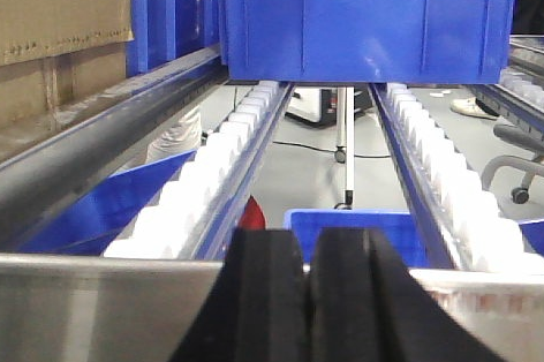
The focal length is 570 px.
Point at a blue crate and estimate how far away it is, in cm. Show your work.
Pixel: (361, 2)
Edge pixels: (220, 2), (512, 4)
Size in pixels = √((512 - 220)² + (4 - 2)²) = 292 px
True size ≈ 34.7 cm
Distance from the camera = focal length × true size / size in pixels = 570 × 34.7 / 292 = 67.7 cm
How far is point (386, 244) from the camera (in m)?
0.106
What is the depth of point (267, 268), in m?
0.095
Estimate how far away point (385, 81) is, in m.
0.670
